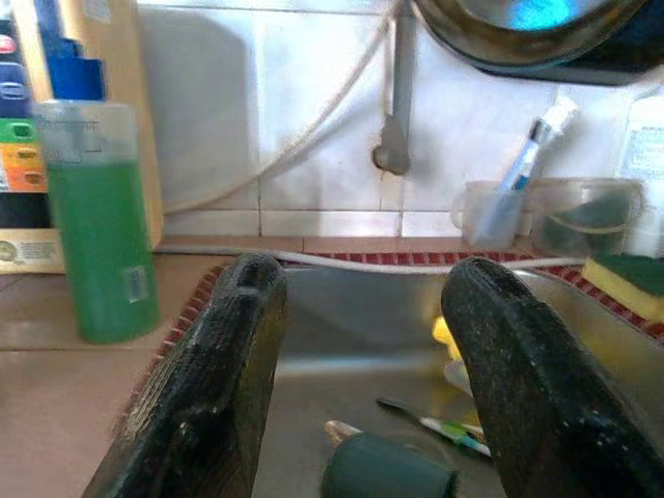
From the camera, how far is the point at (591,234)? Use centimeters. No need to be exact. ~46 cm
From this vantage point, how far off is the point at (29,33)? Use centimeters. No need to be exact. ~31 cm
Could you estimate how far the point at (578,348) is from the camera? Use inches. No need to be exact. ~3 in
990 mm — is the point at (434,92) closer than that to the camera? yep
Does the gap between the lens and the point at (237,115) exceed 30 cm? yep
